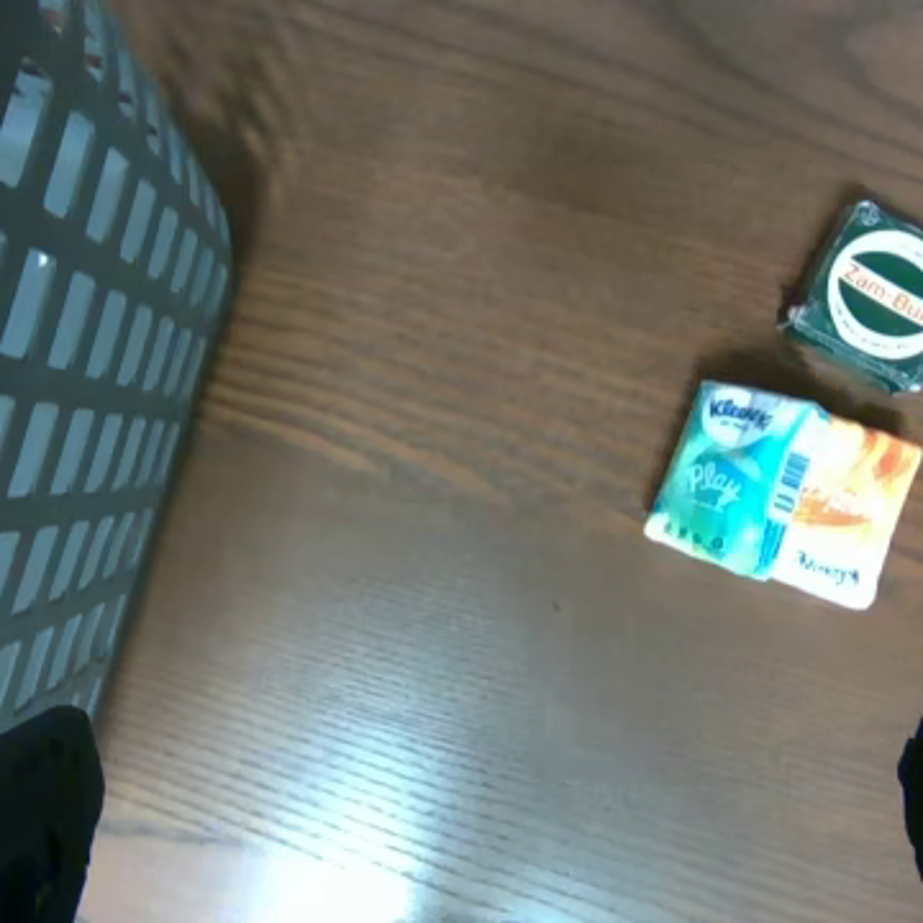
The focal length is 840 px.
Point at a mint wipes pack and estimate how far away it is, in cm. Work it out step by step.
Position in the image: (729, 496)
Edge pixels: (705, 558), (769, 393)
Apparent span = sqrt((769 - 705)^2 + (558 - 393)^2) = 177 px
True span: about 7.3 cm
Distance = focal length * true span / apparent span = 840 * 7.3 / 177 = 34.6 cm
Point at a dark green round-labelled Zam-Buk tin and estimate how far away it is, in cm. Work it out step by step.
Position in the image: (893, 280)
Edge pixels: (847, 363), (922, 229)
Apparent span = sqrt((922 - 847)^2 + (363 - 229)^2) = 154 px
True span: about 6.7 cm
Distance = focal length * true span / apparent span = 840 * 6.7 / 154 = 36.5 cm
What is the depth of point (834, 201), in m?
0.39
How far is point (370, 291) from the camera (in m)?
0.39
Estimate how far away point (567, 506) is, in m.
0.38
